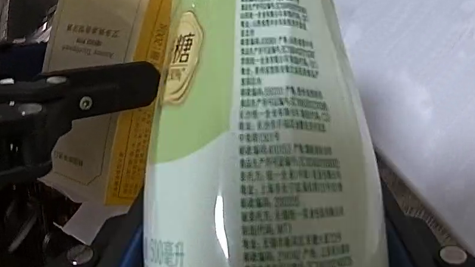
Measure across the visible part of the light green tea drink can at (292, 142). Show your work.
Physical span ≈ 5.8 cm
Edges: (149, 146), (371, 141)
Span in the image = sqrt((371 - 149)^2 + (146 - 141)^2) = 222 px
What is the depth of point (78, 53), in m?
0.15
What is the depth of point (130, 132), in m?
0.14
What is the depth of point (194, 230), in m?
0.07
